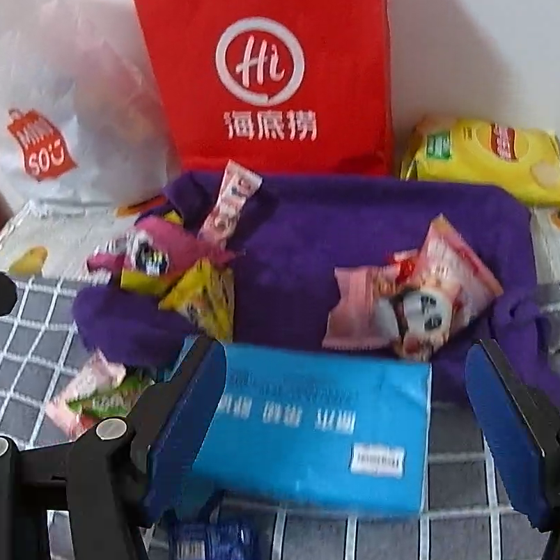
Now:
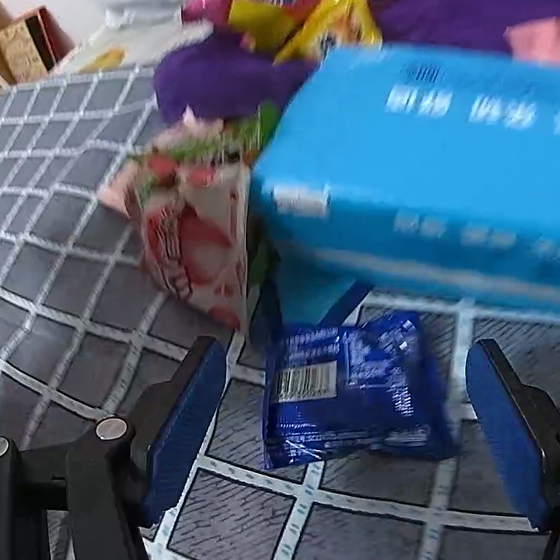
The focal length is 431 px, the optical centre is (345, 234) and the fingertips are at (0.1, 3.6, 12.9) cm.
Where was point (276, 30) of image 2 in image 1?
[156, 288]
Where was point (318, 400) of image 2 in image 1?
out of view
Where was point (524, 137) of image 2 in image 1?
[294, 432]
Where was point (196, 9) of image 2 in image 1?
[97, 262]
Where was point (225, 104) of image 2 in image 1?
[125, 354]
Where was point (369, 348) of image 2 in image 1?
[220, 537]
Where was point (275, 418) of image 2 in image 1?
out of view
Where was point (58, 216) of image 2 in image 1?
[17, 420]
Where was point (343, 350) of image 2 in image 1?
[207, 536]
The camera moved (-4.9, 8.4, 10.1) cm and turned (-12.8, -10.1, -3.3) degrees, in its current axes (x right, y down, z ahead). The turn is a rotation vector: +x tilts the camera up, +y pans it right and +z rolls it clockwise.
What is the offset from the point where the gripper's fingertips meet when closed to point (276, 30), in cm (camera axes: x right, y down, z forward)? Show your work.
Same point in image 1: (156, 288)
Lens distortion: too large to triangulate
Depth by eye ~ 23.2 cm
Right of the camera ~ -4.1 cm
Down from the camera ~ -12.1 cm
From the fingertips = (right, down, depth) - fingertips = (-4.1, -12.1, 23.2) - (0.1, 3.6, 12.9) = (-4.2, -15.7, 10.3) cm
Between the fingers? no
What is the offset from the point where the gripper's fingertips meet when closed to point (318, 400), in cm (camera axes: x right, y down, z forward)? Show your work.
Same point in image 1: out of view, so can't triangulate
Depth by eye ~ 13.2 cm
Right of the camera ~ -0.9 cm
Down from the camera ~ 5.4 cm
From the fingertips = (right, down, depth) - fingertips = (-0.9, 5.4, 13.2) - (0.1, 3.6, 12.9) = (-1.0, 1.8, 0.3) cm
Between the fingers? maybe
